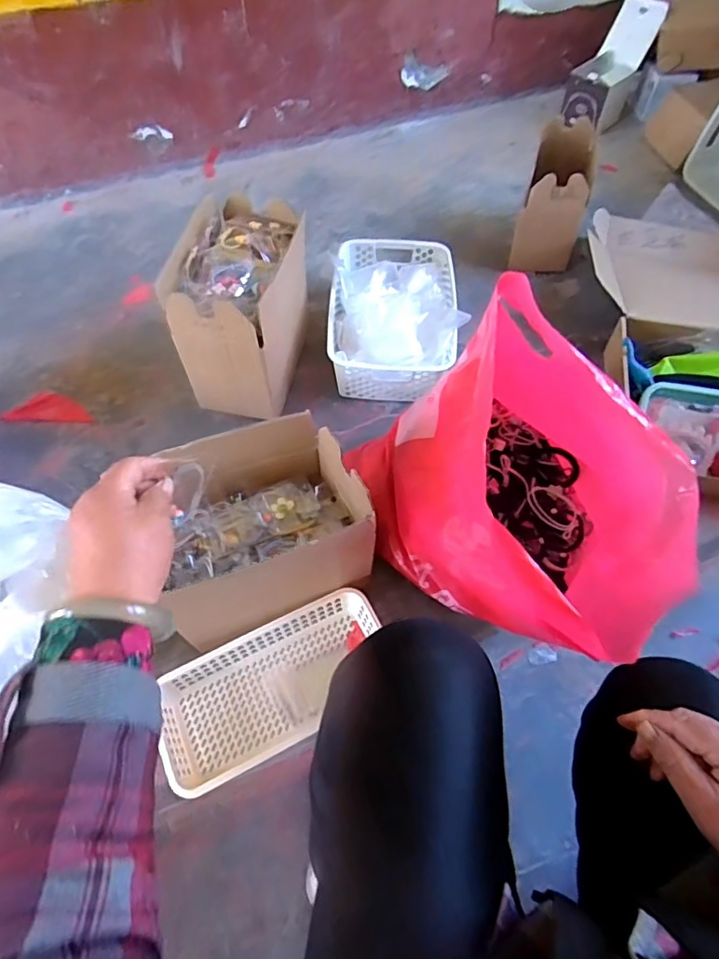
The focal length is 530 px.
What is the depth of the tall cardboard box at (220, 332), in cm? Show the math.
Edges: (236, 195), (236, 415)
Real span ≈ 33.1 cm
Span in pixels = 415 − 195 = 220 px
Distance from the camera = focal length × real span / span in pixels = 530 × 33.1 / 220 = 79.7 cm
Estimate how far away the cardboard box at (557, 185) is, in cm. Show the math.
Edges: (580, 118), (534, 273)
Real span ≈ 30.4 cm
Span in pixels = √((580 − 534)² + (273 − 118)²) = 162 px
Distance from the camera = focal length × real span / span in pixels = 530 × 30.4 / 162 = 99.5 cm
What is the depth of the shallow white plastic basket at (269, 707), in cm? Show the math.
Edges: (159, 743), (378, 628)
Real span ≈ 28.7 cm
Span in pixels = √((378 − 159)² + (743 − 628)²) = 247 px
Distance from the camera = focal length × real span / span in pixels = 530 × 28.7 / 247 = 61.6 cm
